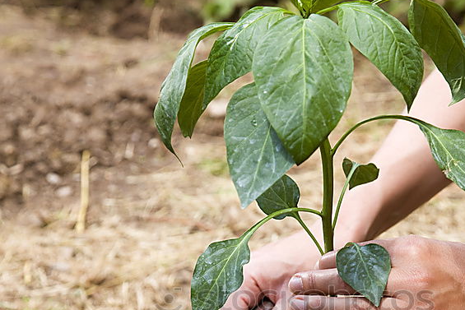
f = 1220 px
please estimate depth for the broad green leaf at 304,80
Options: 507 mm | 2759 mm | 1569 mm | 892 mm
892 mm
Pixel 16,306 — depth?
Options: 489 mm | 879 mm | 1579 mm
1579 mm
Checking: how far is pixel 428,176 from my camera right now?
Options: 2625 mm | 5702 mm | 1208 mm
1208 mm
Measure pixel 16,306 to the broad green leaf at 304,80, straight line.
Options: 797 mm | 384 mm
797 mm
Roughly how much farther back than pixel 416,307 is pixel 393,187?
Options: 202 mm | 297 mm | 437 mm | 643 mm
202 mm
Estimate how far pixel 416,307 lies from pixel 393,187 in the physical scene.
Options: 24 mm | 234 mm | 110 mm | 51 mm
234 mm
